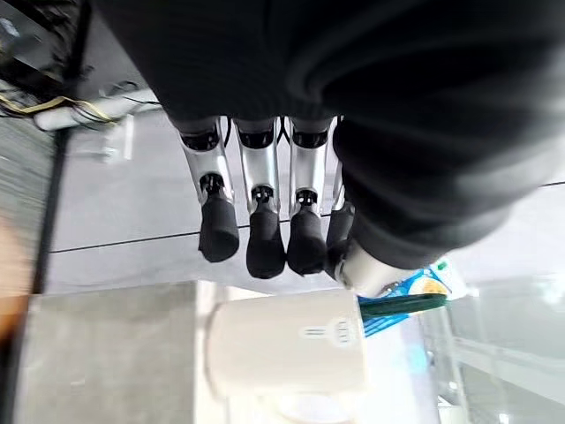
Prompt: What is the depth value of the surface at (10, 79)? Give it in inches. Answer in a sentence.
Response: From where the picture was taken, the surface at (10, 79) is about 30.3 inches away.

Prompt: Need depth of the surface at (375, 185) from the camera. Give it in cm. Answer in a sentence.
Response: In this image, the depth of the surface at (375, 185) is roughly 6.9 centimetres.

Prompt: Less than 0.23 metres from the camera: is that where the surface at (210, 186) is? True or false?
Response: True

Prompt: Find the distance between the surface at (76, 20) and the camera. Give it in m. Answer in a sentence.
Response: In camera coordinates, the surface at (76, 20) has a depth of 0.890 metres.

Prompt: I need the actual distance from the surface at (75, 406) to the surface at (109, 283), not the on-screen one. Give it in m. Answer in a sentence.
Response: A straight line from the surface at (75, 406) to the surface at (109, 283) would be 0.598 metres long.

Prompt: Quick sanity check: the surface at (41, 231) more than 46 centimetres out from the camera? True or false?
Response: True

